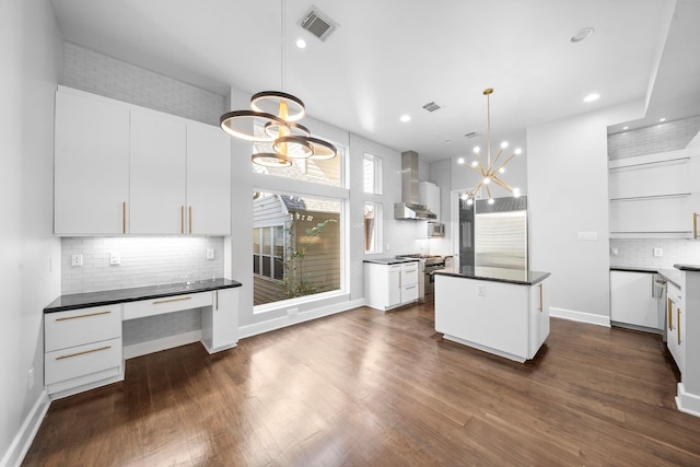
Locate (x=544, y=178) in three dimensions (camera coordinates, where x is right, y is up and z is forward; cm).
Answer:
(334, 94, 456)

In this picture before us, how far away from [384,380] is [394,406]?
15.8 inches

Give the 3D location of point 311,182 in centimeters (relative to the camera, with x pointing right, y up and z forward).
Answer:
(-66, 88, 454)

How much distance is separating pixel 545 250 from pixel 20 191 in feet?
20.4

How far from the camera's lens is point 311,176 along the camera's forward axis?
4621 mm

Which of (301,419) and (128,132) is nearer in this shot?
(301,419)

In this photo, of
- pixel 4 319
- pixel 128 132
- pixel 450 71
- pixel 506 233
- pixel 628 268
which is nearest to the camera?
pixel 4 319

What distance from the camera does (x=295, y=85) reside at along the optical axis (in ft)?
11.6

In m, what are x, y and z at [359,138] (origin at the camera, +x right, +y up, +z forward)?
(0.19, 1.92, 5.34)

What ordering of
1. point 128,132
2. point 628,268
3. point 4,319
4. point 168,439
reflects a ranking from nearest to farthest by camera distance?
point 4,319
point 168,439
point 128,132
point 628,268

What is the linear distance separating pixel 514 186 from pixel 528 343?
4.11m

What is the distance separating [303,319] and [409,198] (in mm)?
3608

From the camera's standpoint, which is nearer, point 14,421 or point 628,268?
point 14,421

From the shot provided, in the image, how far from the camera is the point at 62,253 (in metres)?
2.70

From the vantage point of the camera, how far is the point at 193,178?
125 inches

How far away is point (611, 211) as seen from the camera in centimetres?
419

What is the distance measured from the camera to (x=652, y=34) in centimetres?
259

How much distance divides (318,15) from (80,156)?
8.47 ft

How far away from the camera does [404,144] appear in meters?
5.87

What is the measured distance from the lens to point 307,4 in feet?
7.53

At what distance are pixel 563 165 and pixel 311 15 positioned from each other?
4450 millimetres

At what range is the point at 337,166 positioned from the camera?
513 cm

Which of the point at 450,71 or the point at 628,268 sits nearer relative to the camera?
the point at 450,71
